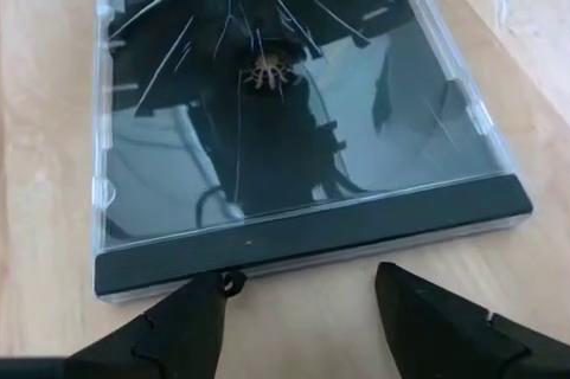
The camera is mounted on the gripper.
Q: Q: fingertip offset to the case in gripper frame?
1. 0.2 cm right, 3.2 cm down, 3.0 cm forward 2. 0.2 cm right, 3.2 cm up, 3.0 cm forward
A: 2
